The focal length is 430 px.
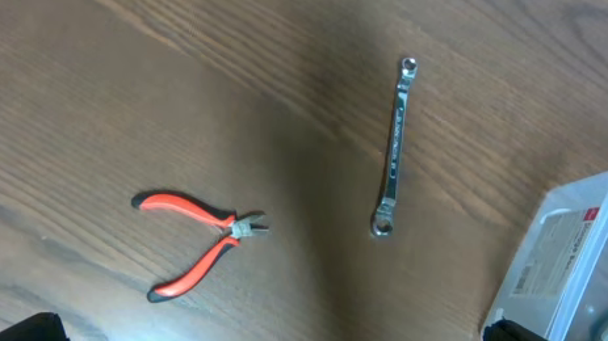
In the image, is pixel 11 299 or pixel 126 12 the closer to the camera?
pixel 11 299

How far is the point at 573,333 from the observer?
38.6 centimetres

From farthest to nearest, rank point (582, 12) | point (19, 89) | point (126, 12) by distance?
point (582, 12), point (126, 12), point (19, 89)

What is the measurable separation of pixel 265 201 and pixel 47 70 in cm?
21.4

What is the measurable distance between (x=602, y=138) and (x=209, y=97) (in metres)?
0.38

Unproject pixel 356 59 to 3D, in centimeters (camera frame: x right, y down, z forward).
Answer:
(4.8, -10.3, 40.5)

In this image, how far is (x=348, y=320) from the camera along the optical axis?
35.1 centimetres

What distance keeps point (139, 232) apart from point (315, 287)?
0.494 feet

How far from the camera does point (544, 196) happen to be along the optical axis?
41.3 centimetres

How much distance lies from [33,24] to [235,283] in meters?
0.28

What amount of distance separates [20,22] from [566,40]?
1.707 feet

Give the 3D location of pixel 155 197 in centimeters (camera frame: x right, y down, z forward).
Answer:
(-11.9, 2.2, 33.4)

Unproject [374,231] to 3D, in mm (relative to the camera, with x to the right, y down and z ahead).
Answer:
(60, 53, 370)

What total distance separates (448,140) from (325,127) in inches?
4.63

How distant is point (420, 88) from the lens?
0.41 metres

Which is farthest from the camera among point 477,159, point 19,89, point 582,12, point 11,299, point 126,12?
point 582,12

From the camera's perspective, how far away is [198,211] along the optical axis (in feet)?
1.11

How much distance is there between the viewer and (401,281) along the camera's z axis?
0.37 meters

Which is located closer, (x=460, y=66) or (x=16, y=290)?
(x=16, y=290)

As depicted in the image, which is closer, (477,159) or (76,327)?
(76,327)

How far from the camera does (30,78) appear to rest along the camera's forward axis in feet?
1.12

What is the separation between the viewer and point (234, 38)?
0.39 meters

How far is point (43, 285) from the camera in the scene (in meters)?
0.31
